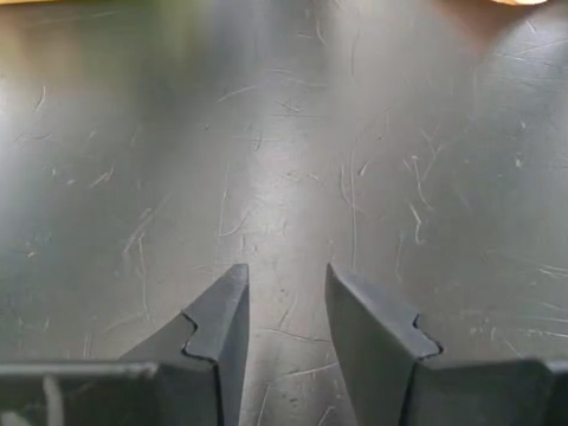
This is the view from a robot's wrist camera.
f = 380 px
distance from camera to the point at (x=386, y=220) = 6.8 inches
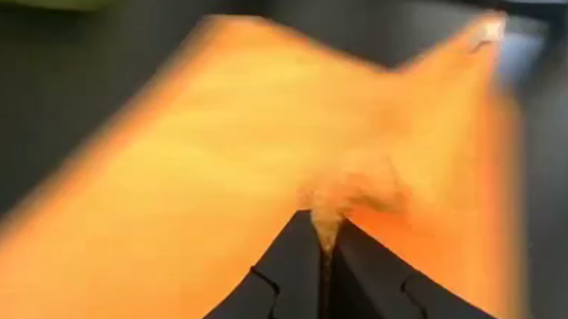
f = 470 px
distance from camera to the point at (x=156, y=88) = 11.1 inches
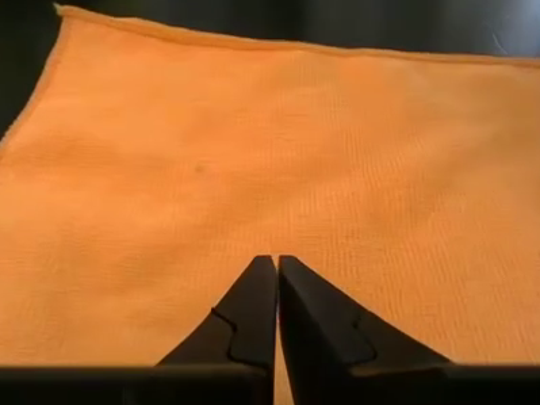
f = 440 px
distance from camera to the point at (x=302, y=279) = 3.6 inches
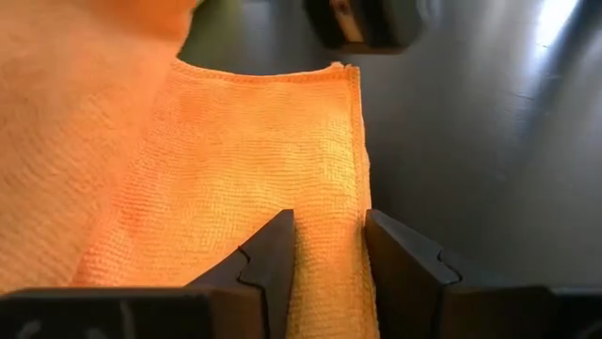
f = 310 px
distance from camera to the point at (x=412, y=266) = 2.8 inches
